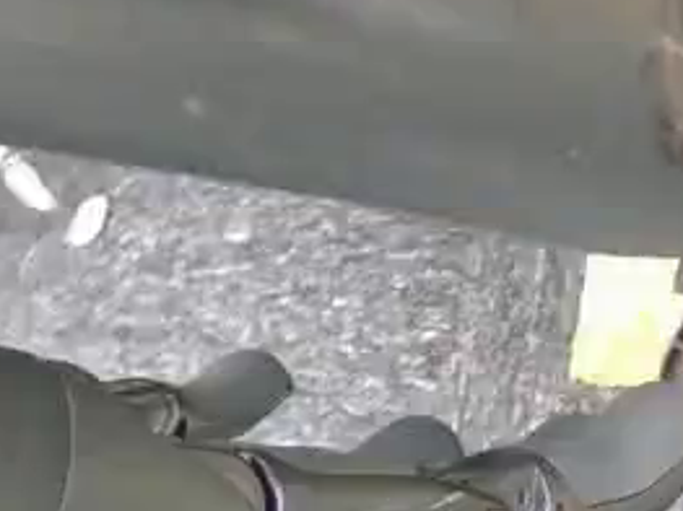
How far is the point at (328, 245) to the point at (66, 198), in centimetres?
37.1 centimetres
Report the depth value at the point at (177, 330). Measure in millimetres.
1017 millimetres
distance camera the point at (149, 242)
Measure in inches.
42.7 inches
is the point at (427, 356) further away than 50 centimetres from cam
Yes
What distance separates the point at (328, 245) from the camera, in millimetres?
945 millimetres
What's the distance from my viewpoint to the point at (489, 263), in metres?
0.837 metres
